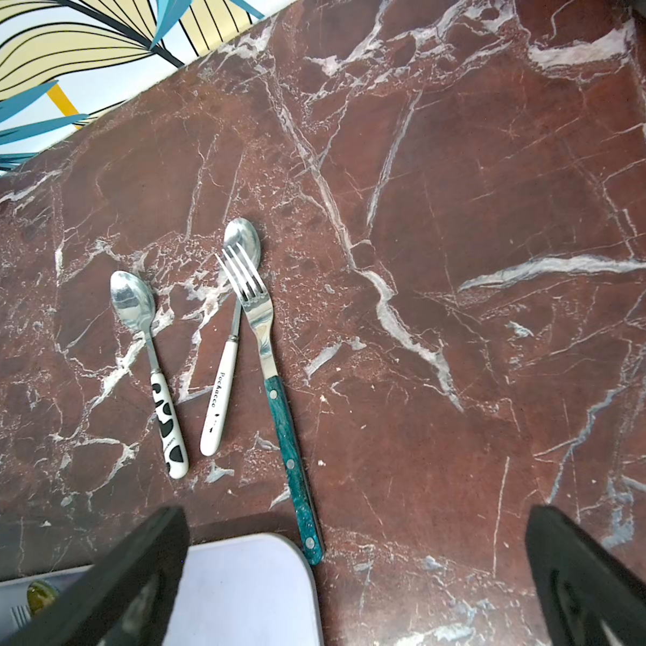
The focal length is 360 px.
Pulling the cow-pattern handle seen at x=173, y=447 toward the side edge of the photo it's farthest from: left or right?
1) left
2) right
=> 2)
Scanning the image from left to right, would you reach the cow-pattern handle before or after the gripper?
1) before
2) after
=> 1)
